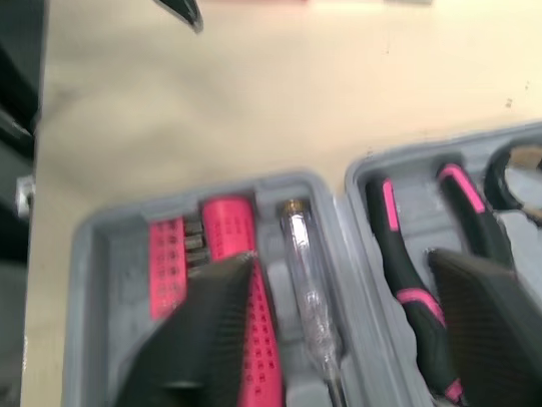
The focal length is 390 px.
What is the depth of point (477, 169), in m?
0.196
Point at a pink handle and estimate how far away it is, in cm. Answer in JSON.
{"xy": [227, 217], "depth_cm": 18.3}
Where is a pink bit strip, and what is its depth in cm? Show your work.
Position in the image: (451, 169)
Edges: (444, 168), (484, 204)
Size in the image = sqrt((484 - 444)^2 + (204 - 168)^2) = 54 px
True size: about 2.6 cm
Distance = focal length * true size / size in the image = 390 * 2.6 / 54 = 18.8 cm
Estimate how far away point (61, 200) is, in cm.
21.5
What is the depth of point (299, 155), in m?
0.219
